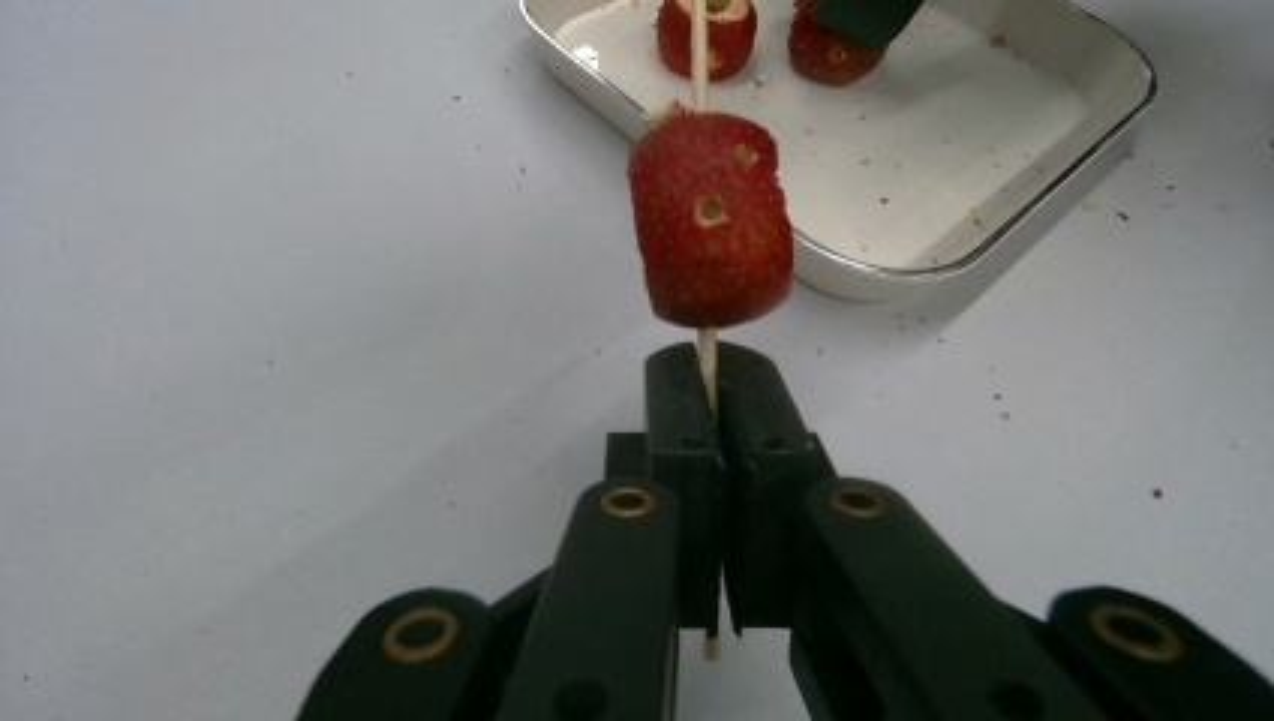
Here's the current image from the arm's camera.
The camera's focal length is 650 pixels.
<question>Imagine the robot picked up the red cored fruit at [710, 202] and placed it at the white tray at [938, 157]. Would it have moved the object closer to the camera or farther from the camera? Answer in JSON.</question>
<answer>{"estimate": "farther"}</answer>
<question>Compared to the red cored fruit at [710, 202], is the white tray at [938, 157] more to the left or to the right in this photo? Answer in JSON.</question>
<answer>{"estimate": "right"}</answer>
<question>Is the 0.03m opening of the gripper wide enough for the red cored fruit at [710, 202]? Answer in JSON.</question>
<answer>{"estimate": true}</answer>
